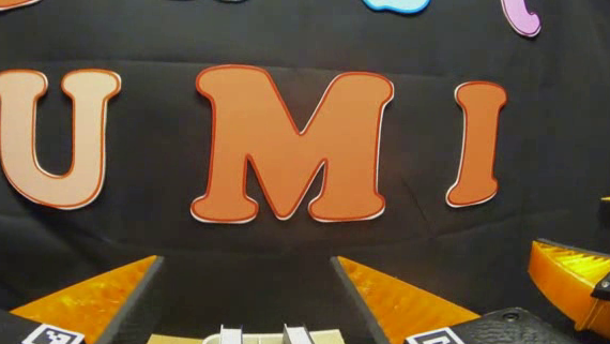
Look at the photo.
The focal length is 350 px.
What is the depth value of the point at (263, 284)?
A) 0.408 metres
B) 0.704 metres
B
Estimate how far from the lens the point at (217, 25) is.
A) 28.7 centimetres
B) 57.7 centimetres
B
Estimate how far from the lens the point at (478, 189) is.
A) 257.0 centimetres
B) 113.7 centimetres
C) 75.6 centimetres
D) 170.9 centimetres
C
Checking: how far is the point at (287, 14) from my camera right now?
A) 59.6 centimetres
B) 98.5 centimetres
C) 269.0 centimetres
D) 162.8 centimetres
A
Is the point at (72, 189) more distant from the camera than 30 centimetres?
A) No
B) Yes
B
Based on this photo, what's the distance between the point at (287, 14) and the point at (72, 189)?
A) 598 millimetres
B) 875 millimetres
A
